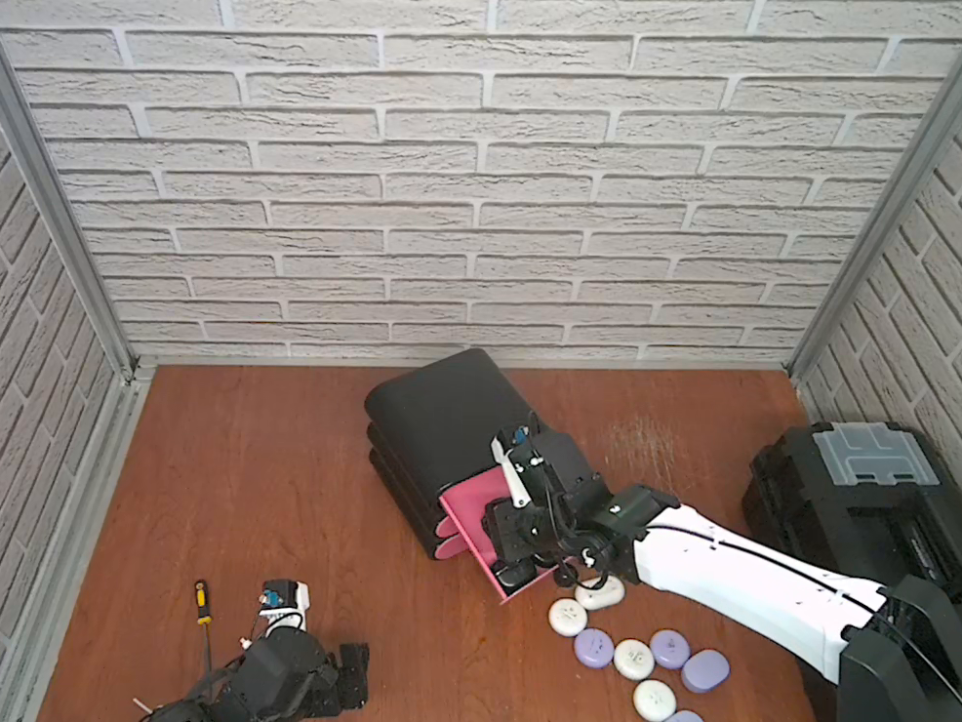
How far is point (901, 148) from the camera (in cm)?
96.0
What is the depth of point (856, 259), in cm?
107.1
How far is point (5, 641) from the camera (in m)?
0.936
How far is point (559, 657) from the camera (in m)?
0.904
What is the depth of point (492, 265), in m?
1.115
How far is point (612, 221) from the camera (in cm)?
105.7
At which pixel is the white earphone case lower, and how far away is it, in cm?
(654, 701), 85.3 cm
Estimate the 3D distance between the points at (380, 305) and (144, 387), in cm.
43.3
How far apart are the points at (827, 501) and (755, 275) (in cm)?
43.3
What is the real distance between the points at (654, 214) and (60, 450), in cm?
96.0
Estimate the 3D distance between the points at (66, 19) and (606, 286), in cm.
82.3
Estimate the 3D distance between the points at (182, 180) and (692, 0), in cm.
69.5
